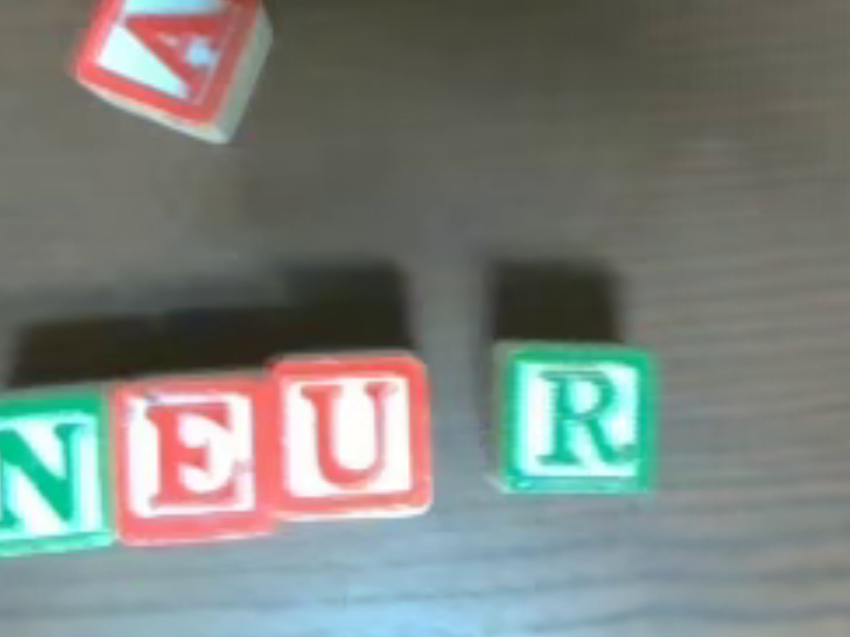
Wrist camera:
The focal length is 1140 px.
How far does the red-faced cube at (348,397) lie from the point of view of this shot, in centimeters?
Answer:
The camera is 22.3 cm from the red-faced cube at (348,397).
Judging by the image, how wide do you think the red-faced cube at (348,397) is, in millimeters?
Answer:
29 mm
